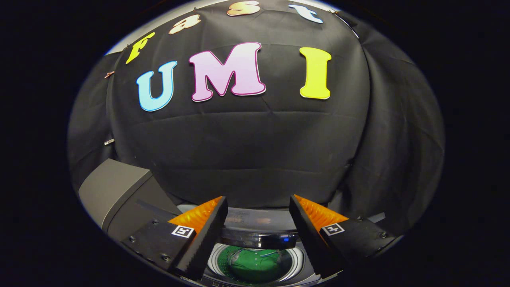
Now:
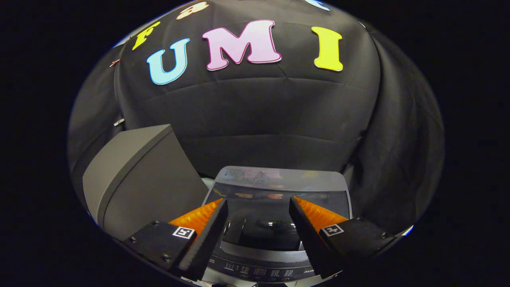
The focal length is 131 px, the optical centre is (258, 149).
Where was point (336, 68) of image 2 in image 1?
[323, 96]
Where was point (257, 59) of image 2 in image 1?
[241, 91]
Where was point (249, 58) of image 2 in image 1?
[233, 89]
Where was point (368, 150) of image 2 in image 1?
[357, 176]
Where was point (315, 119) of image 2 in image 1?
[301, 152]
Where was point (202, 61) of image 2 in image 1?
[188, 90]
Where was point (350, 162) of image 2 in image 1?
[338, 189]
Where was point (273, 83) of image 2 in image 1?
[257, 117]
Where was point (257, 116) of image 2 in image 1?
[241, 151]
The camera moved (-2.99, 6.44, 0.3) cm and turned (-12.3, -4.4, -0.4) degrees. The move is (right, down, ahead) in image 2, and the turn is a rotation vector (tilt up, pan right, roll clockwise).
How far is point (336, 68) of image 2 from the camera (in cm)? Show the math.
Same point in image 1: (323, 96)
Lens distortion: too large to triangulate
Estimated depth ~ 44.4 cm
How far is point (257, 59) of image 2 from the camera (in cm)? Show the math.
Same point in image 1: (241, 91)
Lens distortion: too large to triangulate
Estimated depth ~ 46.8 cm
